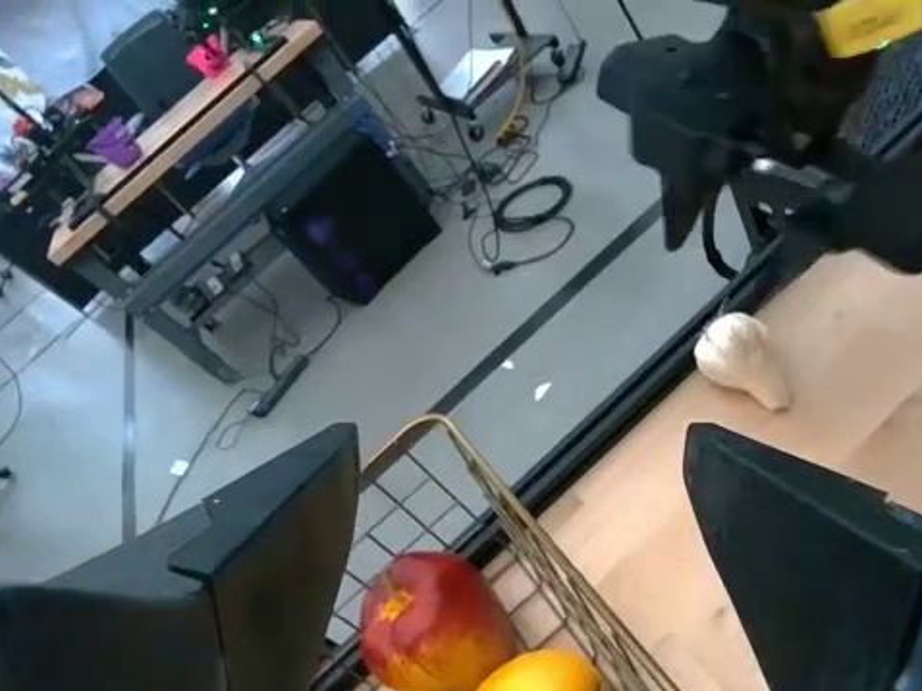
lateral/vertical alignment correction for the red apple
left: 2.6 cm, down: 18.7 cm
how far till the fingertips are even with the garlic
25.6 cm
How far do I shift left or right to line up with the garlic?
right: 15.3 cm
